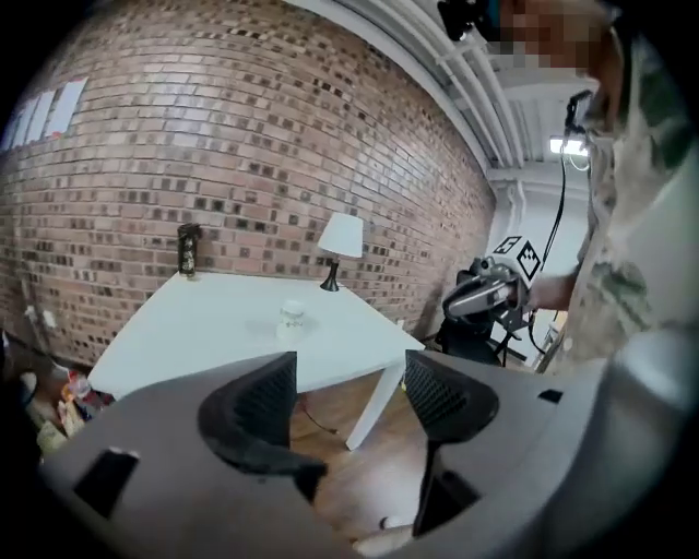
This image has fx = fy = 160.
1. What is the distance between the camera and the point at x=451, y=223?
around 148.1cm
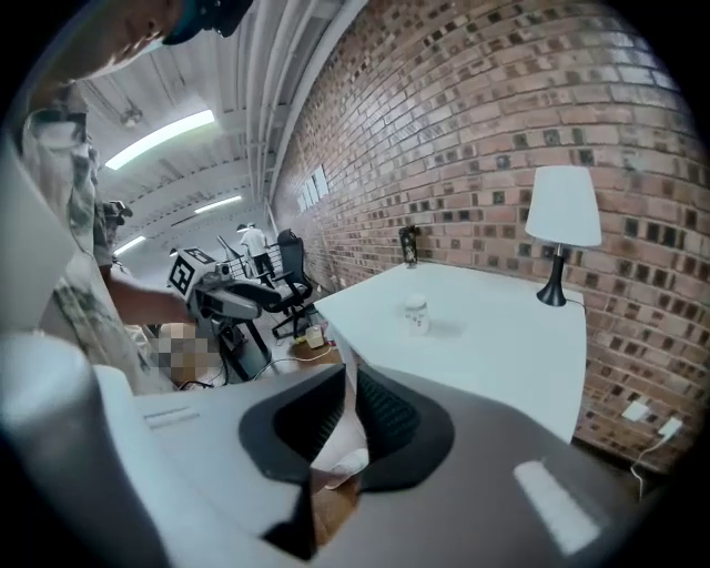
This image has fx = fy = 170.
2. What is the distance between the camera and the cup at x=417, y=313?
around 37.4cm
